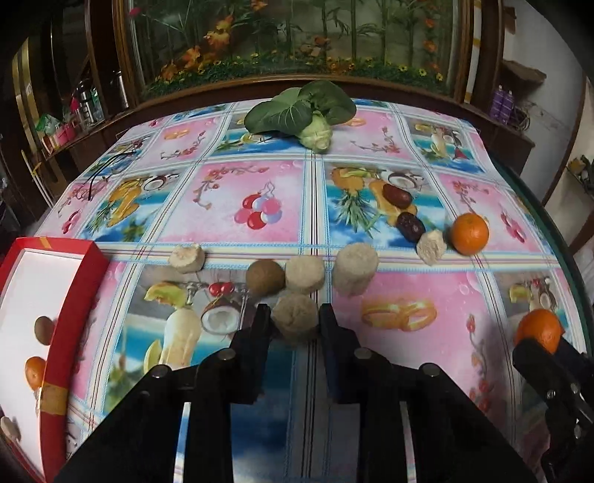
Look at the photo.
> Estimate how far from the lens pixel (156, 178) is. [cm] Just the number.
24.2
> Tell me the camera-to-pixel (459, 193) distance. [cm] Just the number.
20.9
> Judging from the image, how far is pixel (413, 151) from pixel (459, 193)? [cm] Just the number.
9.6
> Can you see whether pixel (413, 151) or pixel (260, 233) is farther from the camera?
pixel (413, 151)
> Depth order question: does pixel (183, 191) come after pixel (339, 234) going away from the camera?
Yes
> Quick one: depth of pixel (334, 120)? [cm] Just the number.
26.3
